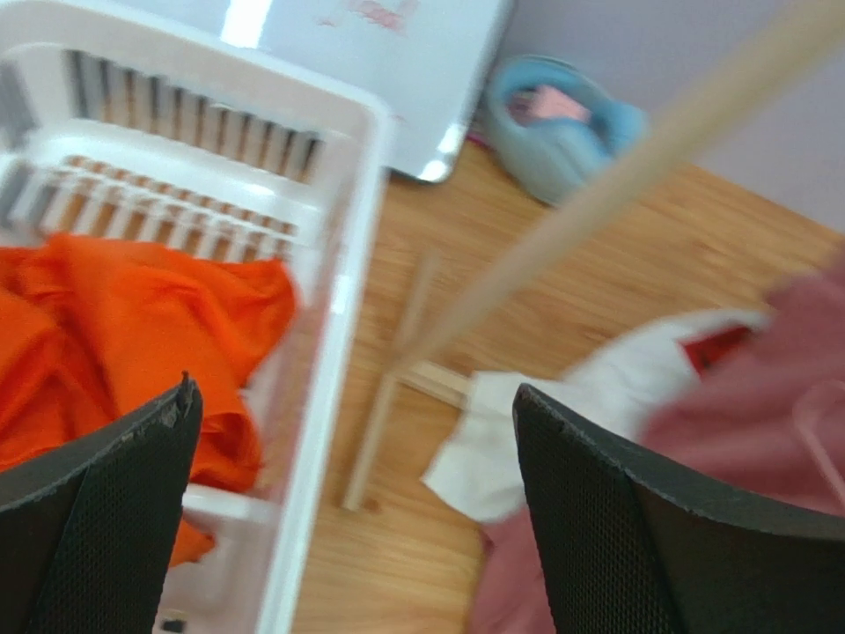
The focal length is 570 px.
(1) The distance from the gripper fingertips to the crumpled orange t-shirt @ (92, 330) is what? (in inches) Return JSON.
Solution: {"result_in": 10.3}
